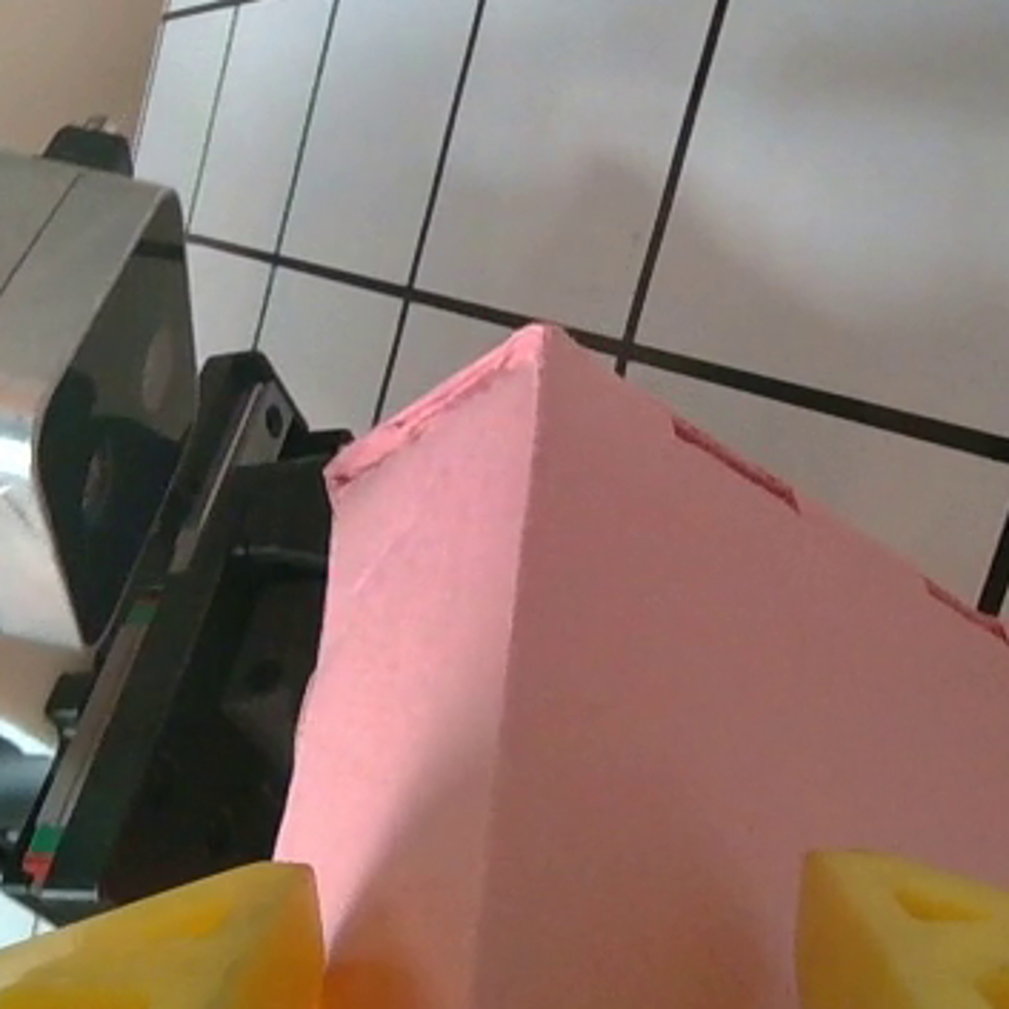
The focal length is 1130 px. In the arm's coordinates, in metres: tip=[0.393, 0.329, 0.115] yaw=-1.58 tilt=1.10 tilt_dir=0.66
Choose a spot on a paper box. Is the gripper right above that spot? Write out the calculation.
Paper box: at (678, 684)
Going straight down, the gripper lands at: (558, 914)
Offset right in the picture ≈ 0.004 m
Offset up in the picture ≈ 0.019 m
Picture right, in the arm's axes = (cos(yaw), sin(yaw)) = (cos(-1.58), sin(-1.58)) = (-0.009, -1.000)
Picture up, in the arm's axes = (-sin(yaw), cos(yaw)) = (1.000, -0.009)
Move = offset right · picture right + offset up · picture up = 0.004 · (-0.009, -1.000) + 0.019 · (1.000, -0.009) = (0.019, -0.004) m
Target = tip + move = (0.393, 0.329) + (0.019, -0.004) = (0.412, 0.325) m
Length of the move = √(0.019² + (-0.004)²) = 0.019 m
Lined up (within 0.02 m)? 0.019 < 0.02, so yes
